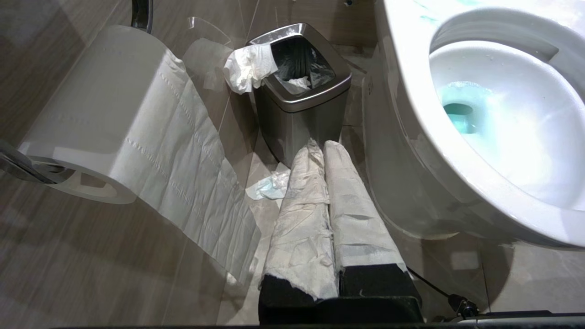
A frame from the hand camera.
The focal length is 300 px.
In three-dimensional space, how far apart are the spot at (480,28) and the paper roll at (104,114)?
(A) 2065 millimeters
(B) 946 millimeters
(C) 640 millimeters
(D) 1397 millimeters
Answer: (C)
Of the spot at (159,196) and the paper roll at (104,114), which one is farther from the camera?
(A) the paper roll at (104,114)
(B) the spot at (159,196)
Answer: (B)
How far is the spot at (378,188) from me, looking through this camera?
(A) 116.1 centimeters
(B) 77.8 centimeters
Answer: (B)
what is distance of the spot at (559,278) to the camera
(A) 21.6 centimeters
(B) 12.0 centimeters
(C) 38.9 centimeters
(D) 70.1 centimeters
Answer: (D)
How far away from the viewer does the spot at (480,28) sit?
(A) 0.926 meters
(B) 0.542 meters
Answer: (B)
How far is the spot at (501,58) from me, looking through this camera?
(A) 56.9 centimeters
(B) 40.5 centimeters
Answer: (A)
